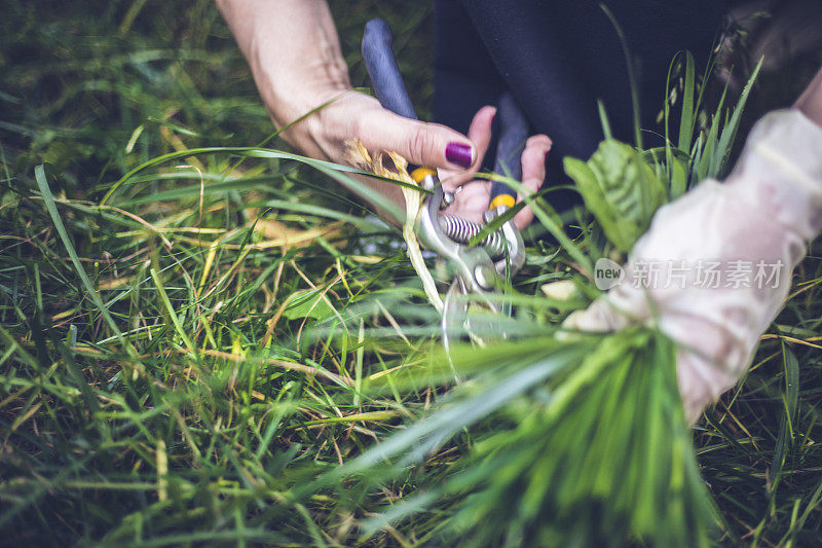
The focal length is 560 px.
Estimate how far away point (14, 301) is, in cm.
30.0
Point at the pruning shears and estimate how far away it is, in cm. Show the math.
Location: (431, 216)
Edge pixels: (378, 19), (501, 308)
Apparent size = √((501 - 378)² + (308 - 19)²) = 314 px
Actual size ≈ 17.0 cm
Distance from the camera = focal length · actual size / apparent size = 560 · 17.0 / 314 = 30.3 cm
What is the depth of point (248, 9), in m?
0.35
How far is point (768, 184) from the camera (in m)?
0.21
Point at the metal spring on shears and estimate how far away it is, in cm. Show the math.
Location: (470, 231)
Edge pixels: (439, 218), (505, 250)
Apparent size = √((505 - 439)² + (250 - 218)²) = 73 px
Actual size ≈ 3.8 cm
Distance from the camera = focal length · actual size / apparent size = 560 · 3.8 / 73 = 29.2 cm
